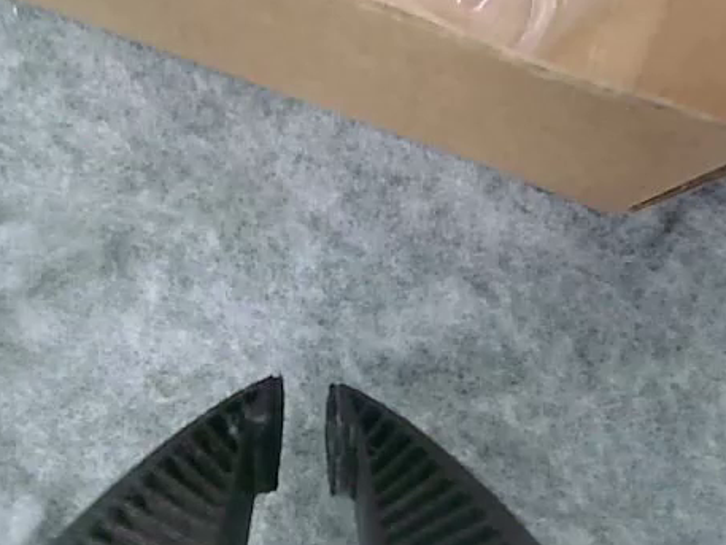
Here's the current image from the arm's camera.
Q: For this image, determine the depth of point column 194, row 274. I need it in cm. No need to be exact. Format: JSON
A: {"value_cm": 14}
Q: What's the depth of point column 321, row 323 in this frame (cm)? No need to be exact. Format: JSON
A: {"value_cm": 14}
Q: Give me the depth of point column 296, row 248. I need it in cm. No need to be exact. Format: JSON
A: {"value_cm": 14}
